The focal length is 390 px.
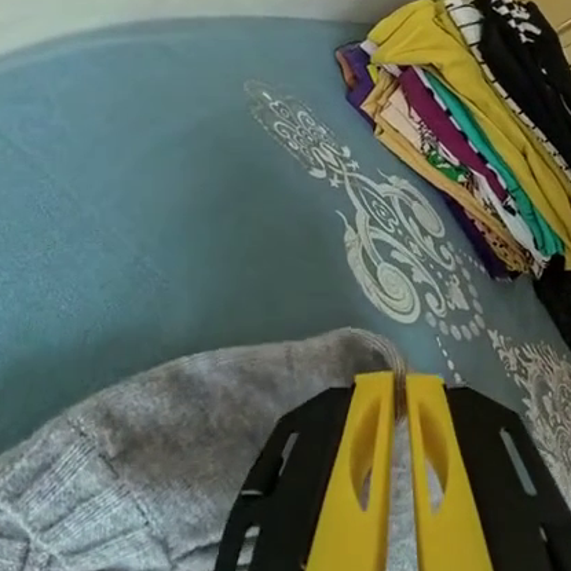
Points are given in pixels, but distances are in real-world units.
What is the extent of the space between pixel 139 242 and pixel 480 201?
366 mm

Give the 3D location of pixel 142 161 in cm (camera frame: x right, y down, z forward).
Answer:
(-7.9, -6.8, 20.8)

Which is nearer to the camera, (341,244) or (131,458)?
(131,458)

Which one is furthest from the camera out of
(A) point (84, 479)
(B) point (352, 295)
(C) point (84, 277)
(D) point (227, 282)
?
(B) point (352, 295)

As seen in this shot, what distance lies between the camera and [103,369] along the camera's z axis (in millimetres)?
142

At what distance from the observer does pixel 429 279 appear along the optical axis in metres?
0.33

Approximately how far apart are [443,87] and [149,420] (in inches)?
15.08

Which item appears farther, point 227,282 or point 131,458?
point 227,282

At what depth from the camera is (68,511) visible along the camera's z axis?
10.1 cm

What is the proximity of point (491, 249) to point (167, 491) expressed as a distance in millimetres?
445

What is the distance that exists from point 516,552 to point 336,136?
36.4cm

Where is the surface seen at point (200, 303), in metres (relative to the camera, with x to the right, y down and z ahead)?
(-0.040, 0.007, 0.184)

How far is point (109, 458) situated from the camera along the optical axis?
4.47 inches

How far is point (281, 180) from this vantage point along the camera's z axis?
0.891 feet

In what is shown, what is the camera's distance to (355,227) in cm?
29.9

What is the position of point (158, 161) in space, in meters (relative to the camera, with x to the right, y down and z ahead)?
(-0.072, -0.070, 0.215)

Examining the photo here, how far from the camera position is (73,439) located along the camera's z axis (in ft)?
0.36

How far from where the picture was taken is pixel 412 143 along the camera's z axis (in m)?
0.40

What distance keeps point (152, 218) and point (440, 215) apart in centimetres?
33.4

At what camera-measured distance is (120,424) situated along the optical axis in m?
0.12

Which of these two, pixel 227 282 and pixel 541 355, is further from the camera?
pixel 541 355

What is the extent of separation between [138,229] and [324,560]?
0.17 m

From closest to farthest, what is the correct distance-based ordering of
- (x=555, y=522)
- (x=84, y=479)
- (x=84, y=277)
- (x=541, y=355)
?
1. (x=555, y=522)
2. (x=84, y=479)
3. (x=84, y=277)
4. (x=541, y=355)
